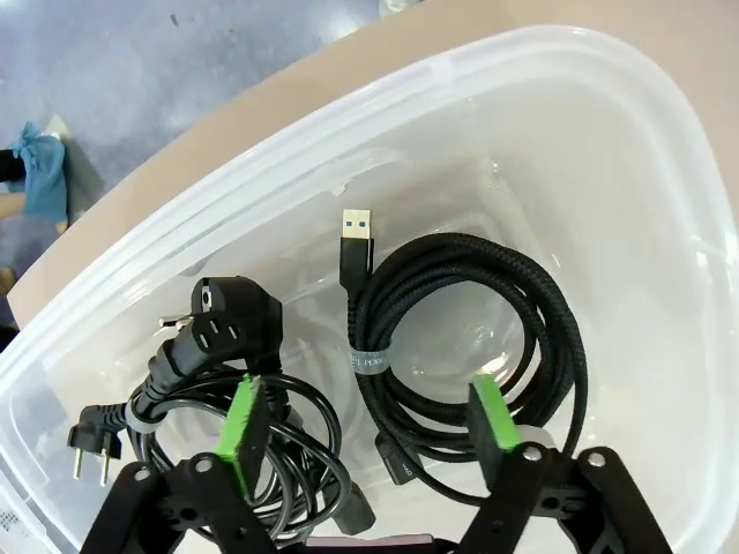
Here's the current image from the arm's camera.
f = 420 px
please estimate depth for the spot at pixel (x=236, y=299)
The spot at pixel (x=236, y=299) sits about 0.165 meters away.
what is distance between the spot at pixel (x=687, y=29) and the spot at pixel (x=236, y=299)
They're about 0.269 meters apart.
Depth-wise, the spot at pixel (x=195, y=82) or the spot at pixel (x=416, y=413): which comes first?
The spot at pixel (x=416, y=413) sits closer.
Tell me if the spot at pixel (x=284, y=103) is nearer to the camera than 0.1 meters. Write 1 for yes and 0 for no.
0
